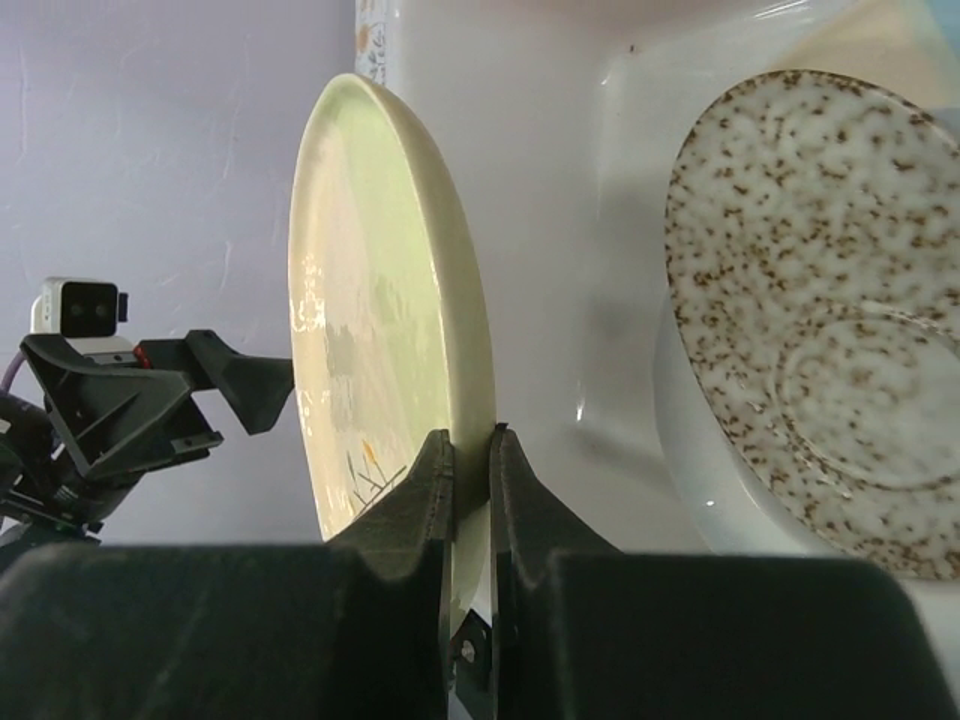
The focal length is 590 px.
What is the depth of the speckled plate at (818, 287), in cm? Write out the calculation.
Actual size: about 16.3 cm
Opposite edges: (812, 72), (812, 531)
Apparent size = 531 - 72 = 459 px
Distance from the camera = focal length * actual size / apparent size = 590 * 16.3 / 459 = 21.0 cm
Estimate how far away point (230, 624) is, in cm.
3.2
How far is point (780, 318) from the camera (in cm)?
21.9
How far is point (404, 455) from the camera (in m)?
0.208
